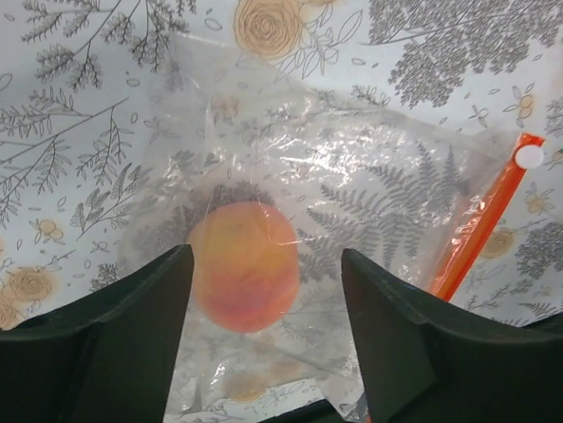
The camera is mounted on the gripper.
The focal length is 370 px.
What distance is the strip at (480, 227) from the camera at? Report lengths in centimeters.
Roughly 28.7 cm
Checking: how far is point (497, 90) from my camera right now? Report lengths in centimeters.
Roughly 25.4 cm
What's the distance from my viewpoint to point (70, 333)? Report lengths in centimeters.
Roughly 6.2 cm
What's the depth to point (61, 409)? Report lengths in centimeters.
Roughly 6.1 cm
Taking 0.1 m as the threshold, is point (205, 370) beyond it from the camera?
Yes
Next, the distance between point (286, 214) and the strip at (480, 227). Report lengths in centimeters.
Roughly 15.0 cm
